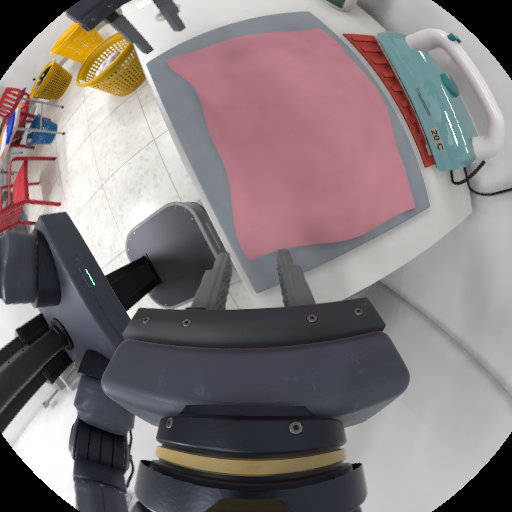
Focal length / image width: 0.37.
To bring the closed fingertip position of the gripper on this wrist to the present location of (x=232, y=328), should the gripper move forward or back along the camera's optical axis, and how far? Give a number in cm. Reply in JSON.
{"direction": "back", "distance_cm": 9.7}

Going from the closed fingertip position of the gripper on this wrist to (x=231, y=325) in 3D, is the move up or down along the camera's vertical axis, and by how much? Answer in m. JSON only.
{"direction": "down", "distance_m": 0.023}

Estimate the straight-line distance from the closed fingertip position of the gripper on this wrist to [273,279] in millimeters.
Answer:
77

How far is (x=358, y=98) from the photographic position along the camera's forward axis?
16.5 cm

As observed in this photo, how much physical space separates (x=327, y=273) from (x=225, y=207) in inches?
6.14

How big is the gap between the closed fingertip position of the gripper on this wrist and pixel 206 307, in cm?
7.6

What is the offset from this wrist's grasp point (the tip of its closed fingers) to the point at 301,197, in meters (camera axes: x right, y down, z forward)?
(0.055, -0.072, 0.042)

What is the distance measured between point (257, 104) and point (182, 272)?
31.78 inches

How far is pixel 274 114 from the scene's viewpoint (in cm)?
18.0

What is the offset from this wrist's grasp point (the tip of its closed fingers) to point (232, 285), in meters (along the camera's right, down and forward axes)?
(-0.142, 0.177, 0.969)

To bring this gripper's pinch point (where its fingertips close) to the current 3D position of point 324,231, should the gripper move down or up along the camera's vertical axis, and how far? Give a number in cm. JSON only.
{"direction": "up", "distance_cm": 3.4}

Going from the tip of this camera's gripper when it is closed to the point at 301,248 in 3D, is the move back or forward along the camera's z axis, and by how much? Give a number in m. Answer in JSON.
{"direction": "forward", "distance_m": 0.058}

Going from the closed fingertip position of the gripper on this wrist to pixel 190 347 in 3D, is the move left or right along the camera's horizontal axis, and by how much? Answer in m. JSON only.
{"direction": "left", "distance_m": 0.022}

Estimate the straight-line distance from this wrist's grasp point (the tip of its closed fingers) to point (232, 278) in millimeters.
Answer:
976

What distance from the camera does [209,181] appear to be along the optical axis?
0.204m

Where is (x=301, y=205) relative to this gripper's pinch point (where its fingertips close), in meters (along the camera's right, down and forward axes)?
(0.055, -0.063, 0.044)

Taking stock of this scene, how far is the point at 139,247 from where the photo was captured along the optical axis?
825mm

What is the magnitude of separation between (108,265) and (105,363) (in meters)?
1.238

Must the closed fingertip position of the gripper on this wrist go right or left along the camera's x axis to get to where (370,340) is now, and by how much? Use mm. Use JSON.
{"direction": "right", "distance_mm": 42}

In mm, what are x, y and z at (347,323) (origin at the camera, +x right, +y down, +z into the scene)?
(35, 26, 63)
